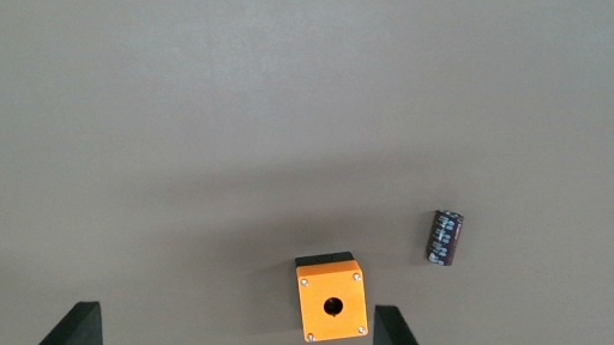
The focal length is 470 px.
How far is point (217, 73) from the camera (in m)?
0.545
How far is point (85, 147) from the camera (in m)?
0.553
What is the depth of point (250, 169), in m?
0.559
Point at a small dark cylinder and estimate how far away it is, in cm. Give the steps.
Pixel: (445, 237)
Edge pixels: (437, 263), (450, 212)
Apparent size = sqrt((450 - 437)**2 + (263 - 212)**2) = 53 px
Physical size ~ 6.3 cm
Depth = focal length * physical size / apparent size = 470 * 6.3 / 53 = 55.9 cm
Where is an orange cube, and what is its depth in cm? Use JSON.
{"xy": [331, 301], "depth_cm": 54.1}
